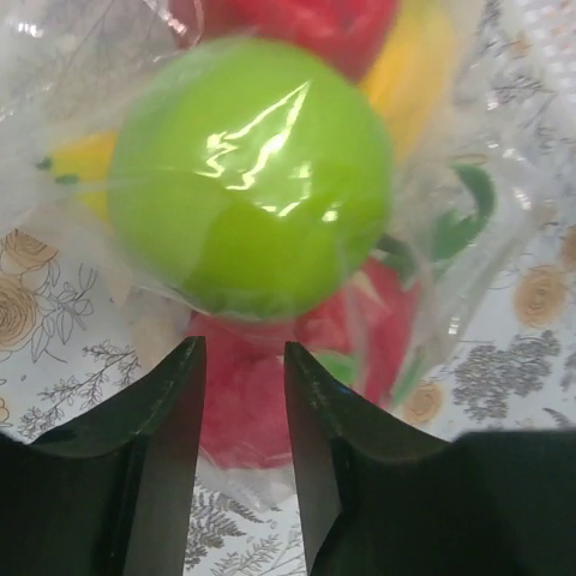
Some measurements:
<question>Starting at the green apple in the picture, which horizontal direction leads toward the red pepper located at (343, 30), right or left?</question>
<answer>Right</answer>
<question>Told to pick the object farther right in the photo, which should the robot choose: the green apple or the red pepper located at (343, 30)?</question>
<answer>The red pepper</answer>
<question>Scanning the photo from top to bottom, do you reach the red pepper located at (343, 30) after the green apple?</question>
<answer>No</answer>
<question>In a y-up frame laid over the photo, is the y component of the offset vector from the red pepper located at (343, 30) toward the green apple negative or positive?</question>
<answer>Negative</answer>
